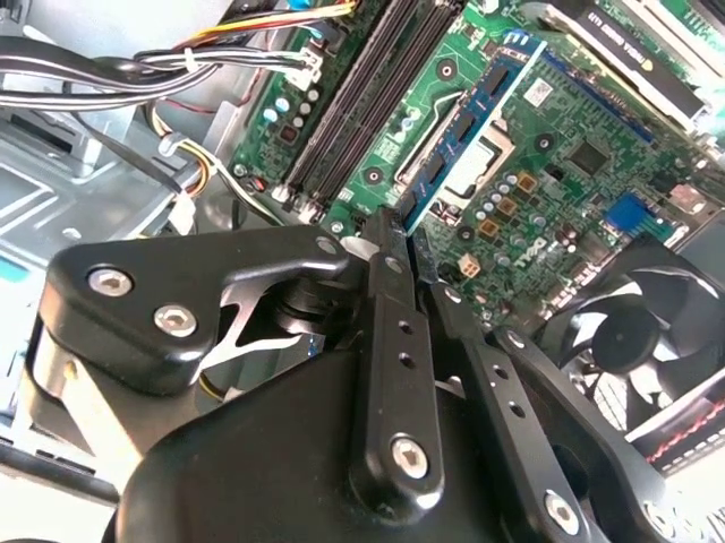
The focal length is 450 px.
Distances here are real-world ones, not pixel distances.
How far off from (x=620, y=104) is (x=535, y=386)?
0.605 feet

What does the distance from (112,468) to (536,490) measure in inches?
2.58

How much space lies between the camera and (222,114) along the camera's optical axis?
0.27 meters

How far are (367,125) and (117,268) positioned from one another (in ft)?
0.69

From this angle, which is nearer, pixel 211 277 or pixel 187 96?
pixel 211 277

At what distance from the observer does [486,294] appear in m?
0.33

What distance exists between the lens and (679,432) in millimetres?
187

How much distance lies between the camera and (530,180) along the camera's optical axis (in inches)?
10.96

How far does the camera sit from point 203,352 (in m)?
0.07

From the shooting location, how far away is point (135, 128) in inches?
10.35

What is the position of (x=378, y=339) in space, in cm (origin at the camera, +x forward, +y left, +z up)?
(8.8, -0.3, -1.4)

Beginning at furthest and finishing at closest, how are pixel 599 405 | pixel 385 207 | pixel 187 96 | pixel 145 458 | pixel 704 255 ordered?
pixel 187 96, pixel 704 255, pixel 599 405, pixel 385 207, pixel 145 458

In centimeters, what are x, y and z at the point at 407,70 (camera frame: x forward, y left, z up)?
(24.8, -2.6, 11.0)

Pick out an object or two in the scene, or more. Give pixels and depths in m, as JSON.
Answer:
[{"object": "green motherboard", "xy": [566, 169], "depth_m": 0.280}, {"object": "fan", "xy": [634, 339], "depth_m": 0.217}]

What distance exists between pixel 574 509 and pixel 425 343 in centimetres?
3.9

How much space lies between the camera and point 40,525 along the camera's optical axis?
0.21 m

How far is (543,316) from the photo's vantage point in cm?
33.1

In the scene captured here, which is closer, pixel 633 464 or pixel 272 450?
pixel 272 450
